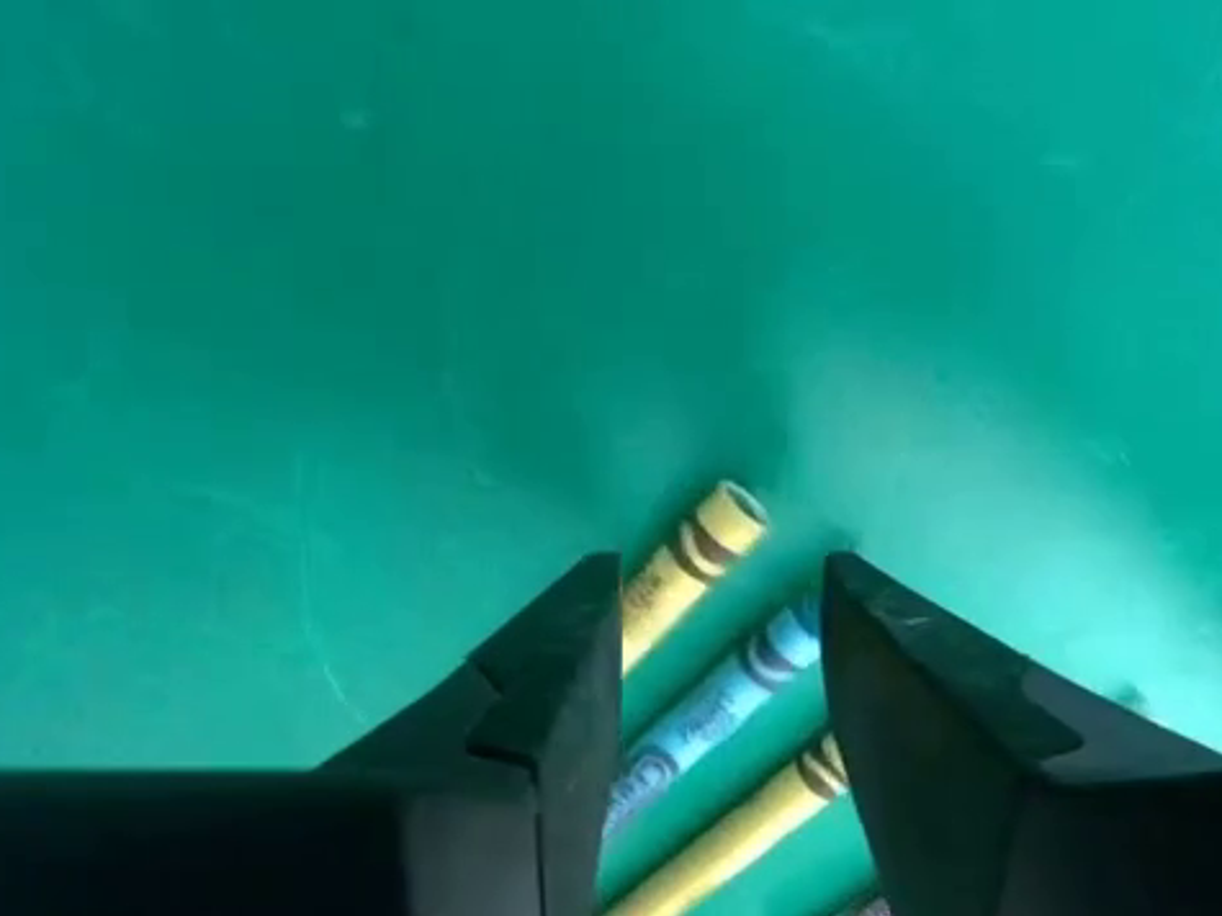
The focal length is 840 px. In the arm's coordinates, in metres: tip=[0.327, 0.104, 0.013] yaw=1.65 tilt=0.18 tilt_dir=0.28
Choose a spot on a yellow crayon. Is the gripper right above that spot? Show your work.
Yellow crayon: pixel (690, 564)
Where the gripper would land: (732, 552)
Gap right in the picture ≈ -0.006 m
Gap up in the picture ≈ -0.003 m
Picture right, in the arm's axes = (cos(yaw), sin(yaw)) = (cos(1.65), sin(1.65)) = (-0.079, 0.997)
Picture up, in the arm's axes = (-sin(yaw), cos(yaw)) = (-0.997, -0.079)
Move = gap right × picture right + gap up × picture up = -0.006 × (-0.079, 0.997) + (-0.003) × (-0.997, -0.079) = (0.003, -0.006) m
New position = tip + move = (0.327, 0.104) + (0.003, -0.006) = (0.330, 0.098) m
Distance to move = √(0.003² + (-0.006)²) = 0.007 m
Lined up (within 0.02 m)? 0.007 < 0.02, so yes
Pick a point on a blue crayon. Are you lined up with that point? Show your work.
Blue crayon: pixel (726, 701)
Where the gripper would land: (732, 552)
Gap right in the picture ≈ 0.000 m
Gap up in the picture ≈ -0.028 m
Picture right, in the arm's axes = (cos(yaw), sin(yaw)) = (cos(1.65), sin(1.65)) = (-0.079, 0.997)
Picture up, in the arm's axes = (-sin(yaw), cos(yaw)) = (-0.997, -0.079)
Move = gap right × picture right + gap up × picture up = 0.000 × (-0.079, 0.997) + (-0.028) × (-0.997, -0.079) = (0.028, 0.002) m
New position = tip + move = (0.327, 0.104) + (0.028, 0.002) = (0.355, 0.106) m
Distance to move = √(0.028² + 0.002²) = 0.028 m
Lined up (within 0.02 m)? 0.028 ≥ 0.02, so no
